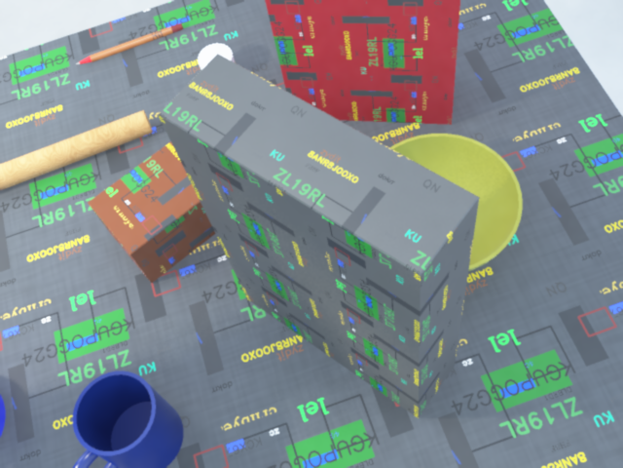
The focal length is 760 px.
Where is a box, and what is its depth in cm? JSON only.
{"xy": [329, 228], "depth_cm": 41.8}
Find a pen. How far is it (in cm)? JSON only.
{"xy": [132, 44], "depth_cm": 86.2}
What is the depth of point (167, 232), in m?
0.684
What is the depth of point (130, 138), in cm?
79.2
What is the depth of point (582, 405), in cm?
62.3
